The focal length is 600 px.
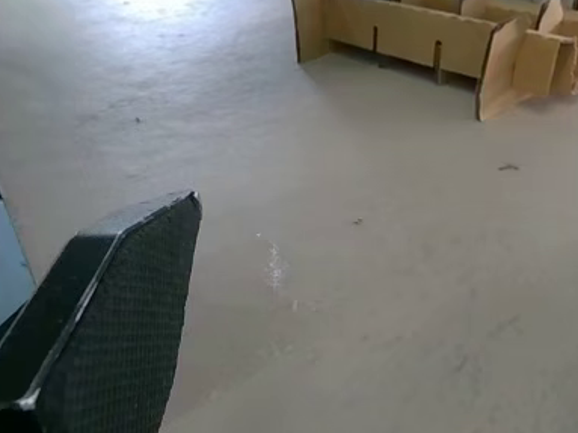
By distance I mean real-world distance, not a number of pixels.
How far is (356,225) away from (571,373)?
3.66 inches

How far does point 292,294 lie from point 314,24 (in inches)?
8.80

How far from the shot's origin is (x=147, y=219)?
0.085 meters

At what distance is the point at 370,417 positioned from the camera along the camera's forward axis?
151mm

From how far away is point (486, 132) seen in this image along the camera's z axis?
279 millimetres

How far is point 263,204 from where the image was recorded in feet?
0.791

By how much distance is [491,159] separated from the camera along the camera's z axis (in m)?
0.257

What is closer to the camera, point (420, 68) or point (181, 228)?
point (181, 228)

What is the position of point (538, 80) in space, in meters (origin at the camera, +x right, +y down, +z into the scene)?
(0.126, -0.069, 0.286)

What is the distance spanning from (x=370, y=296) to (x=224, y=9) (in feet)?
1.179

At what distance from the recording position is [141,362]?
0.262ft

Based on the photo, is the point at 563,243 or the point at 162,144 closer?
the point at 563,243

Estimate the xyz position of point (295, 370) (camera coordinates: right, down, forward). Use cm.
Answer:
(0.2, 4.2, 16.8)

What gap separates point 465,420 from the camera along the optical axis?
0.147m

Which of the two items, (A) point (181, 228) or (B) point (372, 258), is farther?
(B) point (372, 258)

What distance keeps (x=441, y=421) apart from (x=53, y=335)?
11.1 cm

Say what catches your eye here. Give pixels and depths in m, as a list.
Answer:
- tray (485,32): 0.293 m

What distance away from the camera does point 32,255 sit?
226 mm
